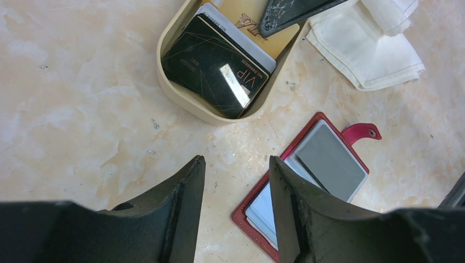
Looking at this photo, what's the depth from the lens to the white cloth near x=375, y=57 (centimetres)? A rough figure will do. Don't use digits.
Thirty centimetres.

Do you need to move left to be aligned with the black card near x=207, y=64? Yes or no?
Yes.

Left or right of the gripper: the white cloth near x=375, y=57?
Right.

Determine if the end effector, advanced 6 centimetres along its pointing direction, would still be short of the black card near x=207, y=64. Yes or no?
Yes.

